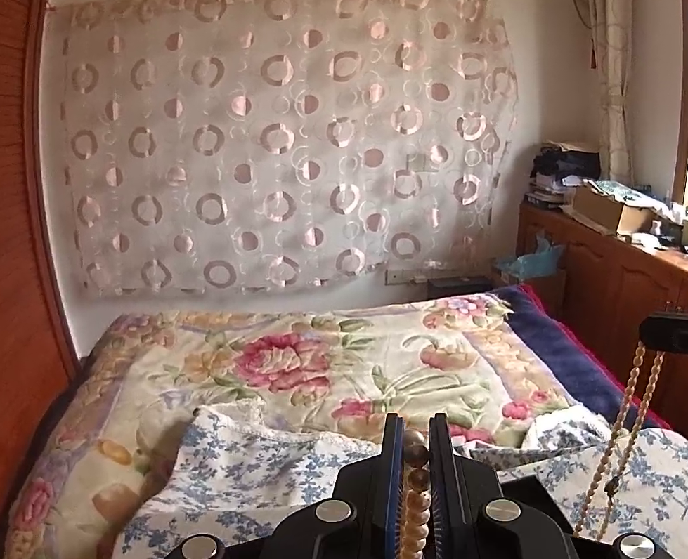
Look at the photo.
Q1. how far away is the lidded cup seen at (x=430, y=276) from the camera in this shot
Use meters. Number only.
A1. not in frame

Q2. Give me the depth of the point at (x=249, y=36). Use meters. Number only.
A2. 1.74

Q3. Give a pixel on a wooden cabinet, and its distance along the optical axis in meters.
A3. (x=628, y=277), 1.47 meters

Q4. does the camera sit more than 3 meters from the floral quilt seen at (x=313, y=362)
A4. no

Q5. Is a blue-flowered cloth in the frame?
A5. yes

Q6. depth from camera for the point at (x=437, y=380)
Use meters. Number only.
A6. 1.08

